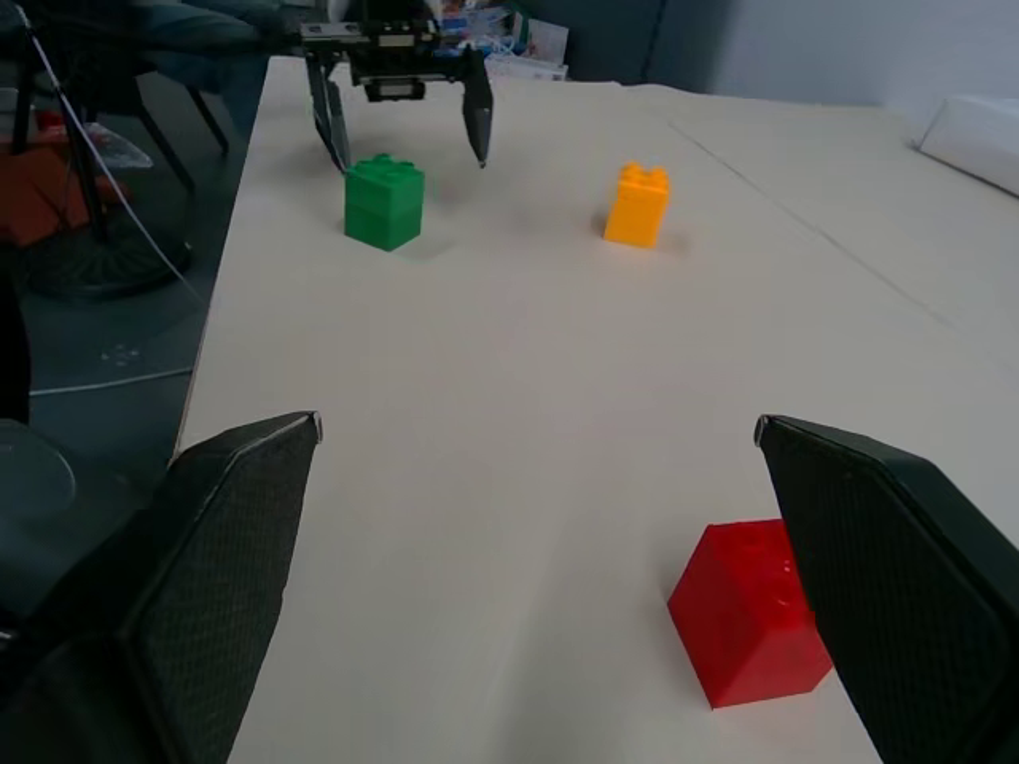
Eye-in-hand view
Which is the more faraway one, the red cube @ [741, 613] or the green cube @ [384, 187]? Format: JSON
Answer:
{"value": "green cube"}
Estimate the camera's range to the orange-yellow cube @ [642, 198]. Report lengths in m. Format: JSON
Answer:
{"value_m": 0.364}
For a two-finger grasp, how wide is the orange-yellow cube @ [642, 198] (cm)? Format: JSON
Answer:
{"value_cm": 2.9}
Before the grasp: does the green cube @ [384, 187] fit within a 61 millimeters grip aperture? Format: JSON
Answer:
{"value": true}
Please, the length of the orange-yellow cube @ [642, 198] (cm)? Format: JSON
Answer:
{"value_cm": 4.5}
